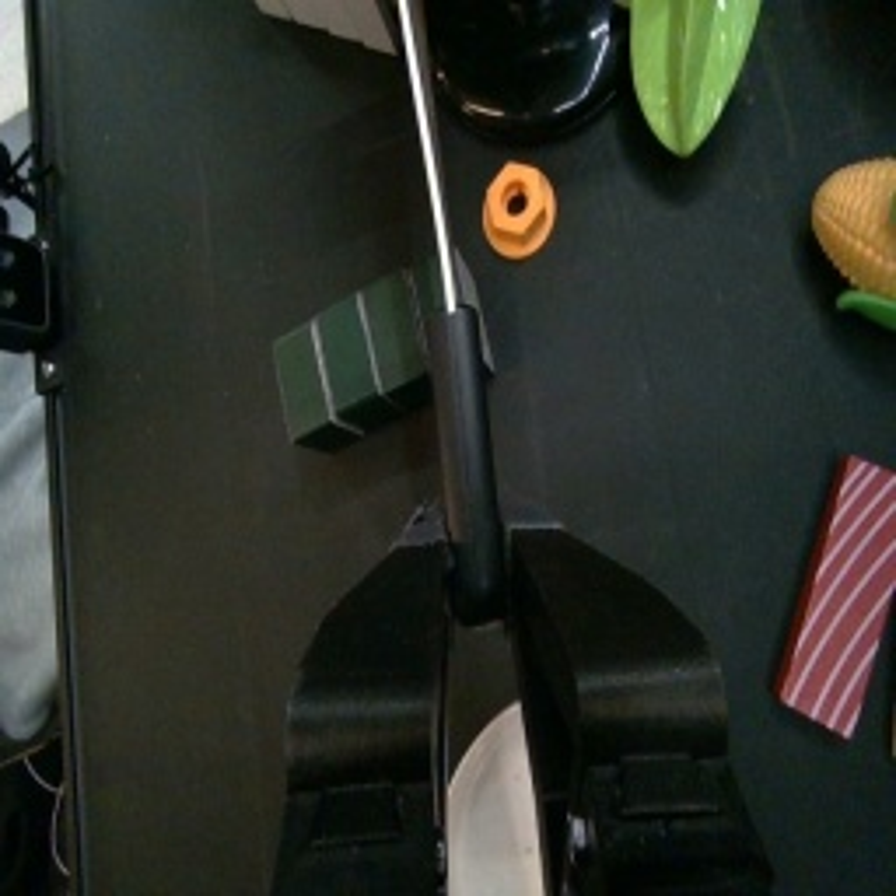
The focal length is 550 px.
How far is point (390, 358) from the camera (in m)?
0.220
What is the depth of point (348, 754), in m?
0.071
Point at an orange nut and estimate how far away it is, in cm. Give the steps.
Pixel: (519, 208)
Edge pixels: (484, 210), (554, 210)
Apparent size = 554 - 484 = 70 px
True size ~ 3.1 cm
Distance from the camera = focal length * true size / apparent size = 550 * 3.1 / 70 = 24.4 cm
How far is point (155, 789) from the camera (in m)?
0.262
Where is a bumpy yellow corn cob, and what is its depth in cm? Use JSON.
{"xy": [855, 225], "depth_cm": 19.3}
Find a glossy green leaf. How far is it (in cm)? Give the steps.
Pixel: (687, 57)
Edge pixels: (635, 78), (736, 78)
Apparent size = 736 - 635 = 101 px
True size ~ 3.7 cm
Distance from the camera = focal length * true size / apparent size = 550 * 3.7 / 101 = 20.1 cm
